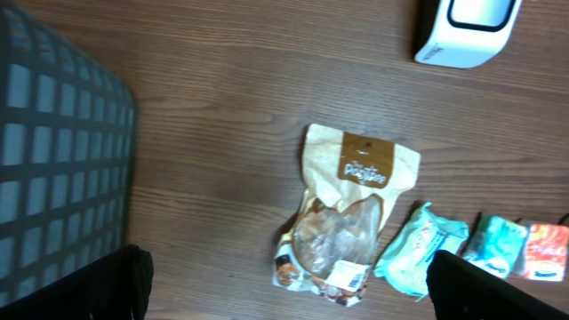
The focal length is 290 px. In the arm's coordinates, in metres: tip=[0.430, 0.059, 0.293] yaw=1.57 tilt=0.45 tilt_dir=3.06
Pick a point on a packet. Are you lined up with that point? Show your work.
Packet: at (360, 169)
Going straight down, the gripper lands at: (275, 183)
Gap right in the picture ~ 0.102 m
Gap up in the picture ~ 0.022 m
Picture right, in the arm's axes = (cos(yaw), sin(yaw)) = (cos(1.57), sin(1.57)) = (0.001, 1.000)
Picture up, in the arm's axes = (-sin(yaw), cos(yaw)) = (-1.000, 0.001)
Move = gap right * picture right + gap up * picture up = 0.102 * (0.001, 1.000) + 0.022 * (-1.000, 0.001) = (-0.022, 0.102) m
Target = tip + move = (0.430, 0.059) + (-0.022, 0.102) = (0.408, 0.161) m
Distance to move = sqrt((-0.022)**2 + 0.102**2) = 0.104 m
Lined up (within 0.02 m)? 0.104 >= 0.02, so no
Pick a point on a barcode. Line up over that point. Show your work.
Barcode: at (358, 276)
Going straight down, the gripper lands at: (275, 183)
Gap right in the picture ~ 0.109 m
Gap up in the picture ~ -0.118 m
Picture right, in the arm's axes = (cos(yaw), sin(yaw)) = (cos(1.57), sin(1.57)) = (0.001, 1.000)
Picture up, in the arm's axes = (-sin(yaw), cos(yaw)) = (-1.000, 0.001)
Move = gap right * picture right + gap up * picture up = 0.109 * (0.001, 1.000) + (-0.118) * (-1.000, 0.001) = (0.118, 0.109) m
Target = tip + move = (0.430, 0.059) + (0.118, 0.109) = (0.548, 0.168) m
Distance to move = sqrt(0.118**2 + 0.109**2) = 0.161 m
Already lined up (within 0.02 m)? 0.161 >= 0.02, so no
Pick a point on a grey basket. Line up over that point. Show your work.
Grey basket: at (68, 109)
Going straight down, the gripper lands at: (275, 183)
Gap right in the picture ~ -0.165 m
Gap up in the picture ~ 0.070 m
Picture right, in the arm's axes = (cos(yaw), sin(yaw)) = (cos(1.57), sin(1.57)) = (0.001, 1.000)
Picture up, in the arm's axes = (-sin(yaw), cos(yaw)) = (-1.000, 0.001)
Move = gap right * picture right + gap up * picture up = -0.165 * (0.001, 1.000) + 0.070 * (-1.000, 0.001) = (-0.070, -0.165) m
Target = tip + move = (0.430, 0.059) + (-0.070, -0.165) = (0.360, -0.106) m
Distance to move = sqrt((-0.070)**2 + (-0.165)**2) = 0.179 m
Already lined up (within 0.02 m)? 0.179 >= 0.02, so no
